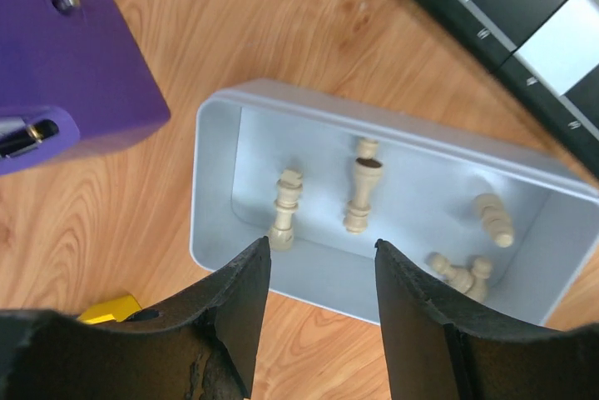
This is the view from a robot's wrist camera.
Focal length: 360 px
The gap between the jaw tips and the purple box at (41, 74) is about 5.9 in.
